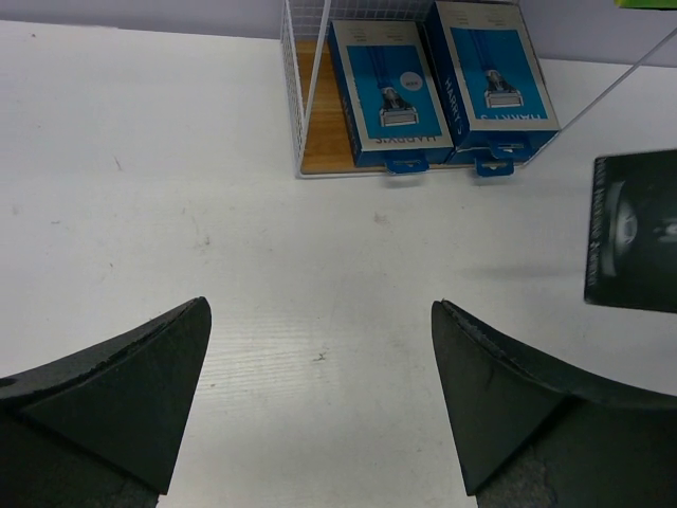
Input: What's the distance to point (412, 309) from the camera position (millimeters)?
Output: 453 millimeters
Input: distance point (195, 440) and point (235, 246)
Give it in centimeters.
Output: 19.3 centimeters
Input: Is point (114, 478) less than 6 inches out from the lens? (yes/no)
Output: yes
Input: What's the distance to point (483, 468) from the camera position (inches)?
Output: 3.8 inches
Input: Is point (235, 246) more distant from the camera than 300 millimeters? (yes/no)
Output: yes
